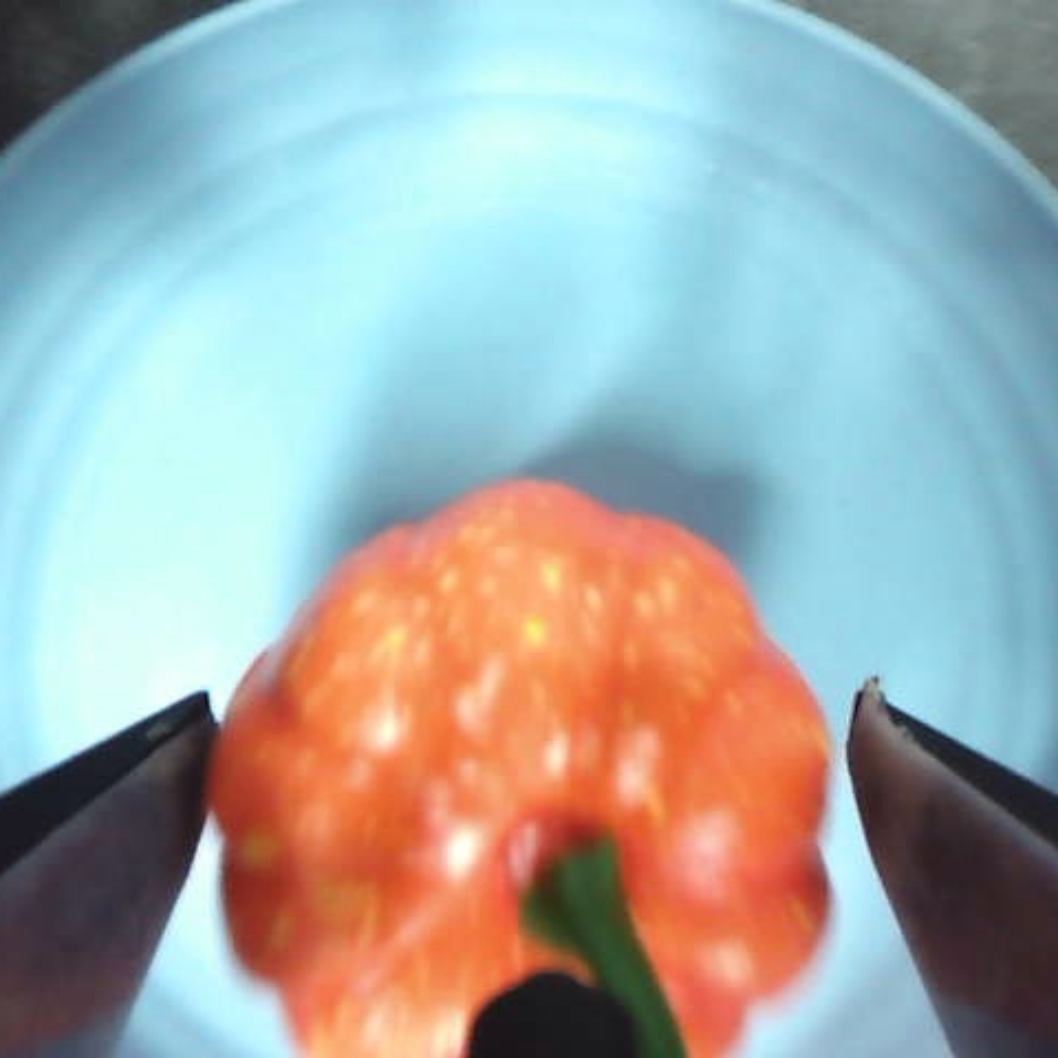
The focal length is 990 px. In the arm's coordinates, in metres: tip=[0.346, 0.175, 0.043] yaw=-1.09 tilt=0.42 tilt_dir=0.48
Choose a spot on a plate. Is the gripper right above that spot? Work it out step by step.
Plate: at (344, 263)
Where the gripper would land: (534, 717)
Error right in the image ≈ -0.032 m
Error up in the image ≈ 0.069 m
Image right, in the arm's axes = (cos(yaw), sin(yaw)) = (cos(-1.09), sin(-1.09)) = (0.462, -0.887)
Image up, in the arm's axes = (-sin(yaw), cos(yaw)) = (0.887, 0.462)
Move = error right * image right + error up * image up = -0.032 * (0.462, -0.887) + 0.069 * (0.887, 0.462) = (0.046, 0.060) m
Target = tip + move = (0.346, 0.175) + (0.046, 0.060) = (0.392, 0.235) m
Length of the move = sqrt(0.046^2 + 0.060^2) = 0.076 m
Lined up (within 0.02 m)? 0.076 >= 0.02, so no
